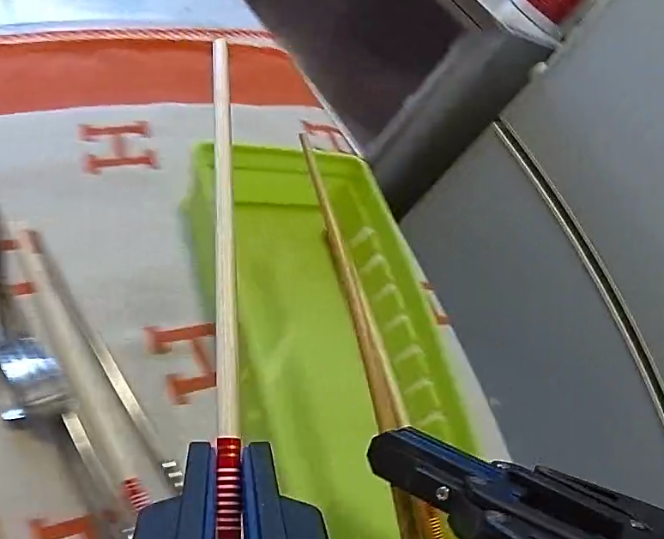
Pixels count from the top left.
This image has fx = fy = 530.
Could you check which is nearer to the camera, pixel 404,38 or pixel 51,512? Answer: pixel 51,512
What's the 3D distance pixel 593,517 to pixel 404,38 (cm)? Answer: 67.7 cm
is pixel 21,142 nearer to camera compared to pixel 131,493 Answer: no
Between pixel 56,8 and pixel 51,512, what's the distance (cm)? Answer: 39.6 cm
